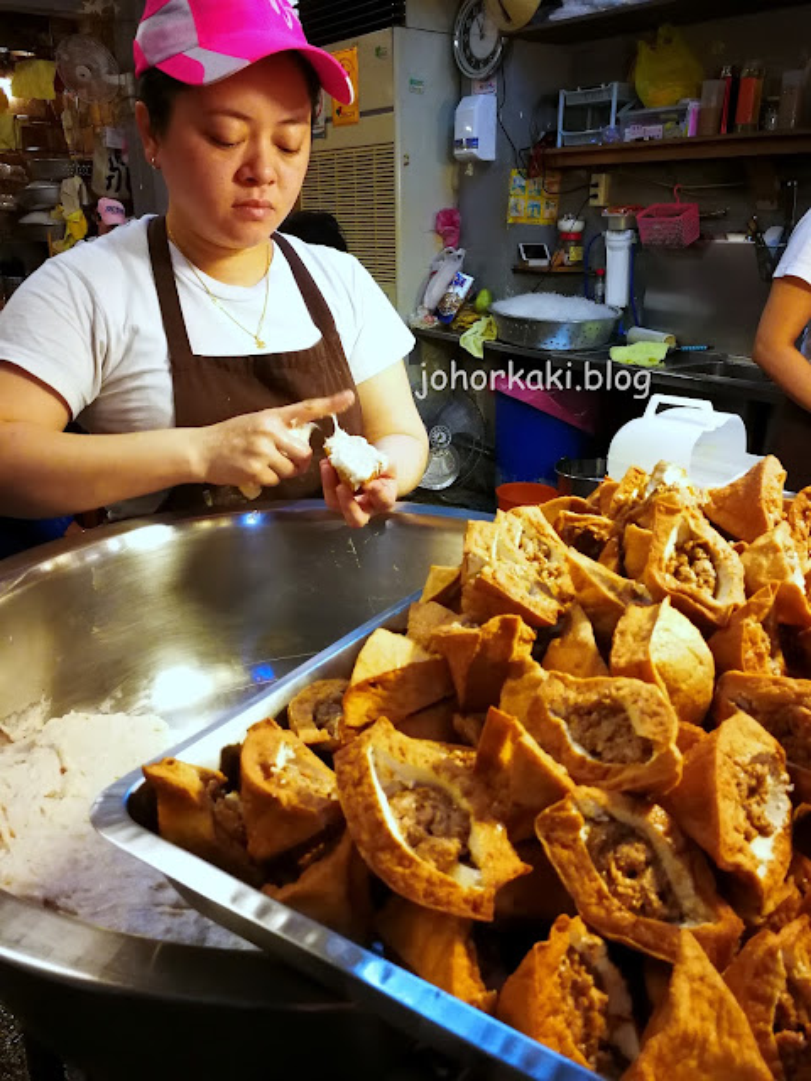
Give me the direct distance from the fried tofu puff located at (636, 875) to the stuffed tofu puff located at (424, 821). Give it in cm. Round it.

8

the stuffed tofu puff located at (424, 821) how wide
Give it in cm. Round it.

5

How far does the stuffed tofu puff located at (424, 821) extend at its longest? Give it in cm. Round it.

8

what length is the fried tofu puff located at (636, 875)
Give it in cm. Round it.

8

